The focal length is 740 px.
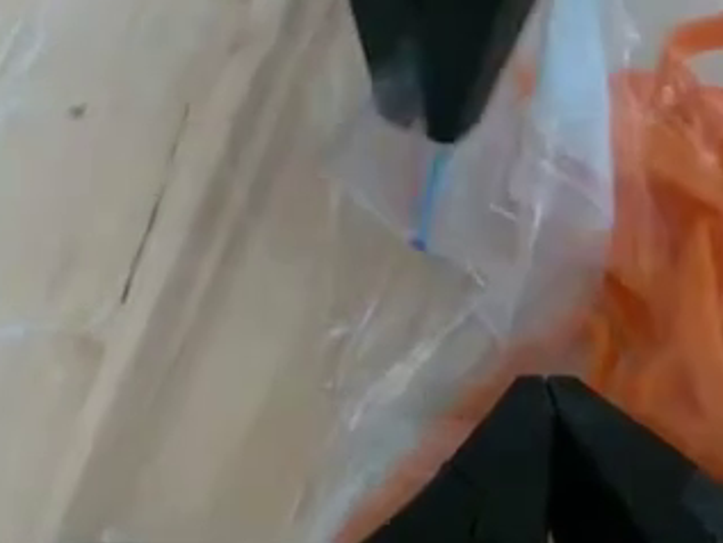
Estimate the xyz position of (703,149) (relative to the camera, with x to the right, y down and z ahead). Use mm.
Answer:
(57, -21, 117)

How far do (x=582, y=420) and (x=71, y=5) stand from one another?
0.132m

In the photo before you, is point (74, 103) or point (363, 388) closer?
point (363, 388)

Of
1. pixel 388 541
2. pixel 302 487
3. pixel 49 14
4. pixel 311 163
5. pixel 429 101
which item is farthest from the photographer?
pixel 49 14

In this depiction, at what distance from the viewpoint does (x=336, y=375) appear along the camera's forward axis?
0.393ft

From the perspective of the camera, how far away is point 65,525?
0.381 feet

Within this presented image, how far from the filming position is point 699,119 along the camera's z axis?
12.1cm

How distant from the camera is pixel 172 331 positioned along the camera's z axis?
127 mm

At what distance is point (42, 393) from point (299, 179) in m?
0.054

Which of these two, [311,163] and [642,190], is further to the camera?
[311,163]

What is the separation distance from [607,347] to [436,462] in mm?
31

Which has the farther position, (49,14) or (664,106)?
(49,14)

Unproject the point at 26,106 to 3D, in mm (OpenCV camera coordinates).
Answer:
(-62, -31, 149)

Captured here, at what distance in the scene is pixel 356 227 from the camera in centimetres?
13.0

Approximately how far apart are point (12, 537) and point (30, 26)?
9.7 centimetres

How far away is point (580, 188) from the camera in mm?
119

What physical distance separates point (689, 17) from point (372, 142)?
0.068 m

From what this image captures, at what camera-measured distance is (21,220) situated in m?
0.138

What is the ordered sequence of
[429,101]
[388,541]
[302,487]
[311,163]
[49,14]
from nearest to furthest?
[388,541] → [429,101] → [302,487] → [311,163] → [49,14]

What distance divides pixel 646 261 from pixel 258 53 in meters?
0.084

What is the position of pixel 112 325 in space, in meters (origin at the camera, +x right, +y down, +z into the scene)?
(-0.040, 0.009, 0.128)

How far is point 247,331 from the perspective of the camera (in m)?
0.125

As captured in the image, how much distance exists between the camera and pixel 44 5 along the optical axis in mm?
158
